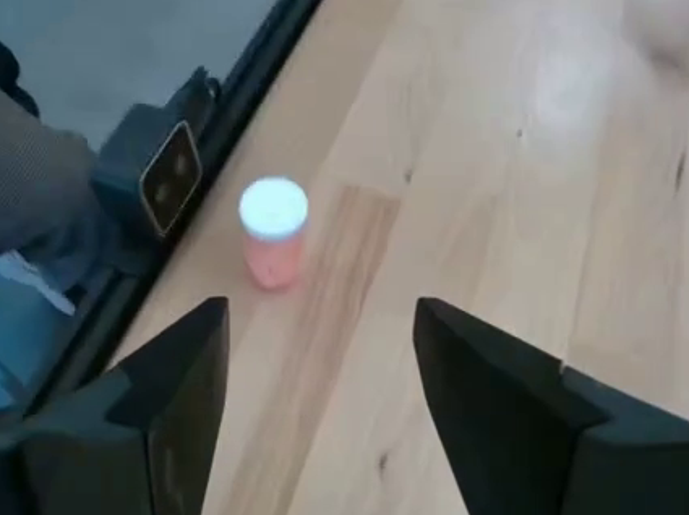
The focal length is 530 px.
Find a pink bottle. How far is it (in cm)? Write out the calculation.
Location: (273, 204)
Endpoints: (245, 233), (302, 233)
Span in pixels = 302 - 245 = 57 px
Physical span ≈ 2.2 cm
Depth = focal length × physical span / span in pixels = 530 × 2.2 / 57 = 20.5 cm
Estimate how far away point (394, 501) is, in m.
0.21
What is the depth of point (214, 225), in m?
0.28
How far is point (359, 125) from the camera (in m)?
0.31
